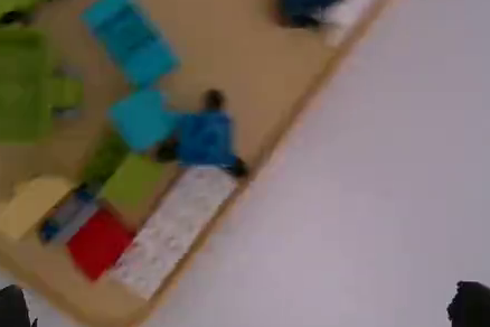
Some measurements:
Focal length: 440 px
For the red block at (100, 242), is its width over 0.072 m? True or false?
False
What's the depth of the yellow block at (34, 204) in this frame, in m?
0.257 m
Give me the direct distance from the yellow block at (34, 204) to the red block at (100, 242). (in m)
0.045 m
